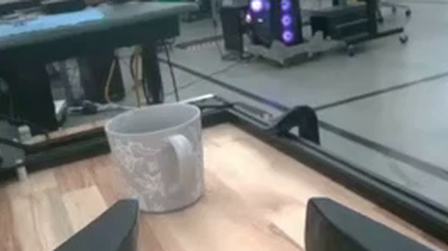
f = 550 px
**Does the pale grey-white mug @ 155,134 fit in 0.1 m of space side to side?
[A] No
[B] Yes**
B

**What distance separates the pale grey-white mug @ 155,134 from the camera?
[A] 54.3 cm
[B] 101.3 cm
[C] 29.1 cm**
A

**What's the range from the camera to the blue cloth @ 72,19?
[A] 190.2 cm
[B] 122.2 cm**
B

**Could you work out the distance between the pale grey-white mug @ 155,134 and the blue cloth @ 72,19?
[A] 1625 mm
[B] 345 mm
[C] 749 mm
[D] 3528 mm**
C

